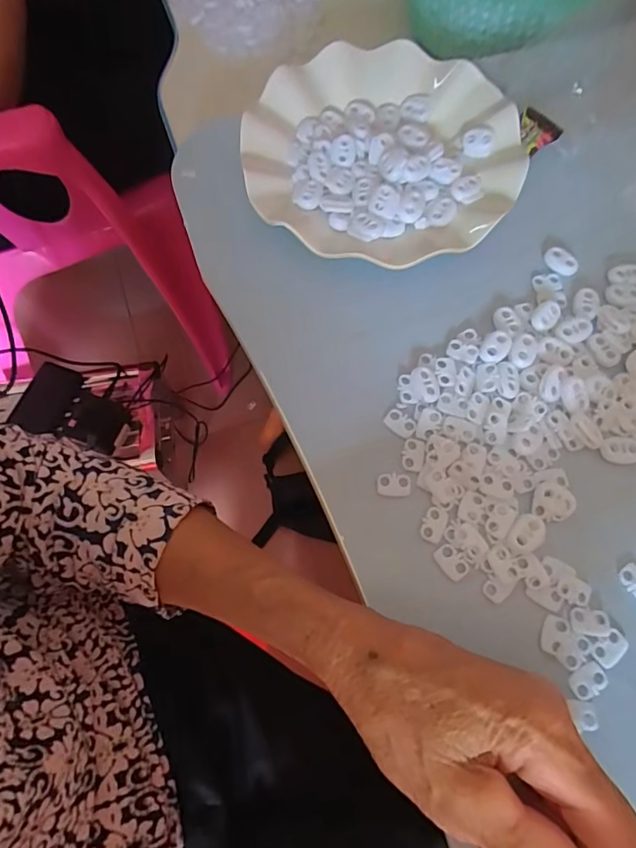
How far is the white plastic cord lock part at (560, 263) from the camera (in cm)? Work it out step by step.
Edges: (547, 250), (575, 274)
Physical size ≈ 2.4 cm
Size in the image = sqrt((575 - 547)^2 + (274 - 250)^2) = 37 px
Focal length ≈ 510 px
Distance from the camera = focal length * physical size / size in the image = 510 * 2.4 / 37 = 33.1 cm
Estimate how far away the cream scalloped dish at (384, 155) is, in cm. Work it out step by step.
Edges: (240, 155), (528, 155)
Physical size ≈ 19.4 cm
Size in the image = 528 - 240 = 288 px
Distance from the camera = focal length * physical size / size in the image = 510 * 19.4 / 288 = 34.4 cm
